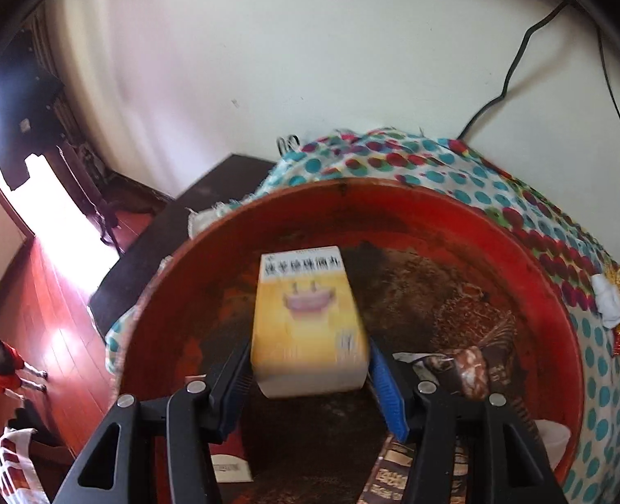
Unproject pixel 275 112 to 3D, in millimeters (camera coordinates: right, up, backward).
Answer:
(-69, 279, -442)

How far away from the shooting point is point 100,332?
0.303 m

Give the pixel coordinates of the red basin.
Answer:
[543,303]

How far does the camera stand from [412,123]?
0.324m

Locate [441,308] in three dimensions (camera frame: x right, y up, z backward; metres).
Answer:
(0.098, -0.040, -0.165)

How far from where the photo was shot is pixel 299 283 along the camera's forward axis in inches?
4.64

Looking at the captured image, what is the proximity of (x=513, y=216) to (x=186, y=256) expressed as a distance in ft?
1.104

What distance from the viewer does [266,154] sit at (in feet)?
1.796

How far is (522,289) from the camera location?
153mm

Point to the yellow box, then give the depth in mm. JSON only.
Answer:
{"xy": [308, 320], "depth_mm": 105}

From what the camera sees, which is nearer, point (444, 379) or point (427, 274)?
point (444, 379)

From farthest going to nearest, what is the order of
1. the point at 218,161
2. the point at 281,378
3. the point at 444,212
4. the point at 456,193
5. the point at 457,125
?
the point at 218,161
the point at 457,125
the point at 456,193
the point at 444,212
the point at 281,378

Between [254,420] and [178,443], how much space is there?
0.098 meters

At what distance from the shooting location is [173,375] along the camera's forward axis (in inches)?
5.46

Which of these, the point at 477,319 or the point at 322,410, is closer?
the point at 322,410

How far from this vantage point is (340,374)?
91mm

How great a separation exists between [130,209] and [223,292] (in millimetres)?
1349

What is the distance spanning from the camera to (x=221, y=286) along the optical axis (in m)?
0.180

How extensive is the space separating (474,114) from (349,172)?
0.212 meters
